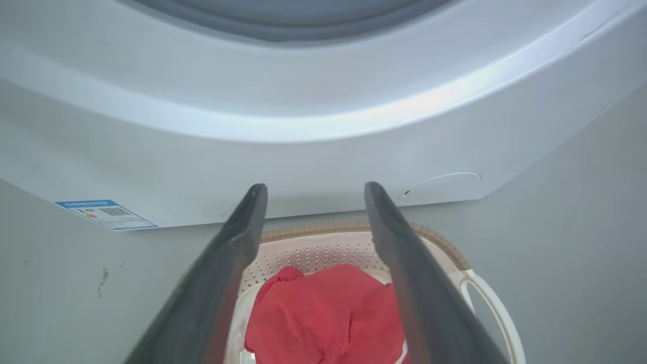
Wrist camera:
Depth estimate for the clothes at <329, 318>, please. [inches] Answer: 9.9 in.
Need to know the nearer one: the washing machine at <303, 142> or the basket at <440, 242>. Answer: The washing machine.
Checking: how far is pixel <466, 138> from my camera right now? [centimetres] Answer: 25.1 cm.
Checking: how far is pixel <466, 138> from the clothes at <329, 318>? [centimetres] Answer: 23.0 cm.
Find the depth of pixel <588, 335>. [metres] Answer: 0.347 m.
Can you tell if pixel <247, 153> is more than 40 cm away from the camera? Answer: Nope.
